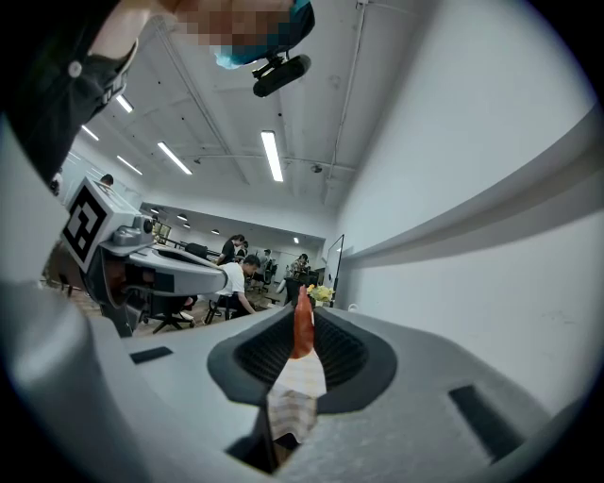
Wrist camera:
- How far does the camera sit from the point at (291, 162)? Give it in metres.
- ~2.760 metres
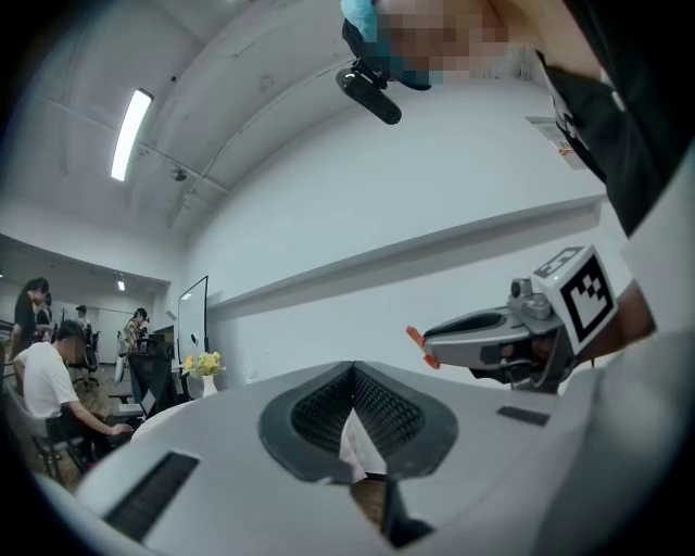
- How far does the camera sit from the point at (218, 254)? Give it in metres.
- ~1.518 metres
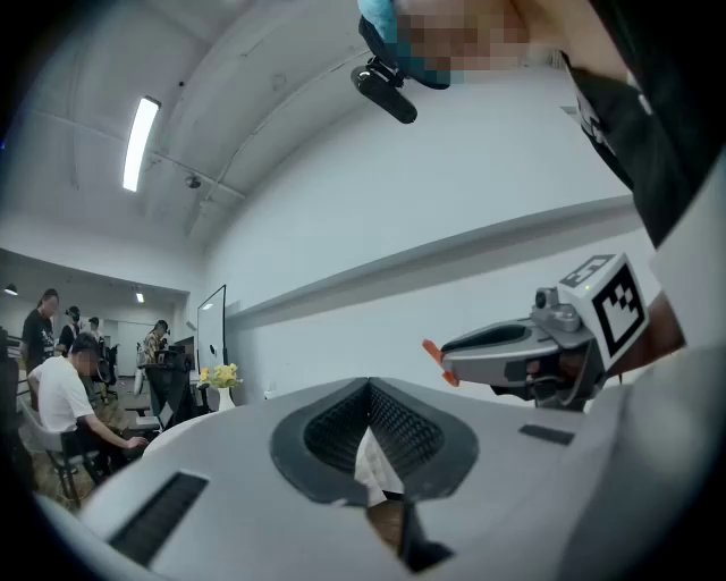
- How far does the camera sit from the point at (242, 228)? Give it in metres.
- ~1.658 metres
